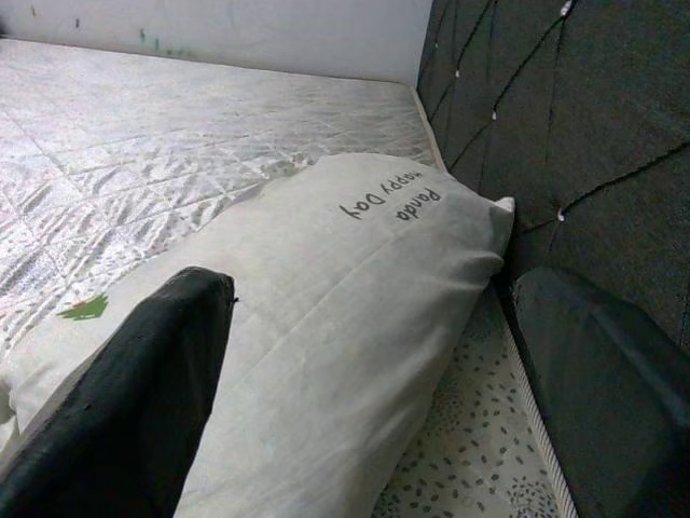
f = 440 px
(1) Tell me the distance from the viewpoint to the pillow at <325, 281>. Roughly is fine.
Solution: 38 cm
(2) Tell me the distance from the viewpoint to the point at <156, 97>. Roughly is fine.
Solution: 105 cm
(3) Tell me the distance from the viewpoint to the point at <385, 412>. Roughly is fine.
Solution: 33 cm
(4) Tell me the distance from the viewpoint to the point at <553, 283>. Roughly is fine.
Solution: 9 cm
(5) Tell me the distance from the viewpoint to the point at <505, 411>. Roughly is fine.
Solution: 47 cm
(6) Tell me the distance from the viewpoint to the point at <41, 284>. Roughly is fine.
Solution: 55 cm
